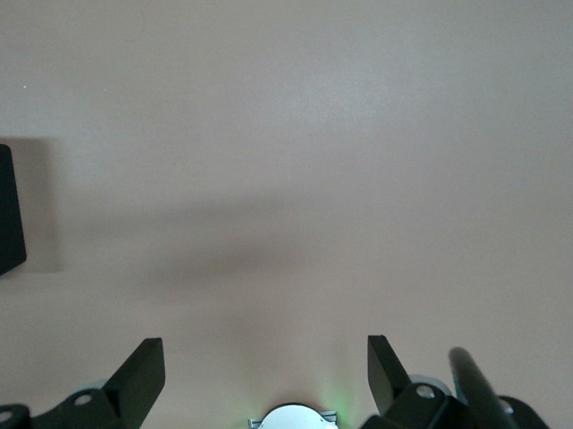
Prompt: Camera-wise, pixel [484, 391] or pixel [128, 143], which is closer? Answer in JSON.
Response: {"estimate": "pixel [484, 391]"}

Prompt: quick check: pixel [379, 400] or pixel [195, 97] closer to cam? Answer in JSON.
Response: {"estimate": "pixel [379, 400]"}

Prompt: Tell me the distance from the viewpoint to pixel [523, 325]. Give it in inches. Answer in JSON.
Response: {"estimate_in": 26.7}

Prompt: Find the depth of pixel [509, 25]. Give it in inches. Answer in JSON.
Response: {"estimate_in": 22.3}

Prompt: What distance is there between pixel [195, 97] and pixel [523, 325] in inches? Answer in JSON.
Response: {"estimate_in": 29.8}

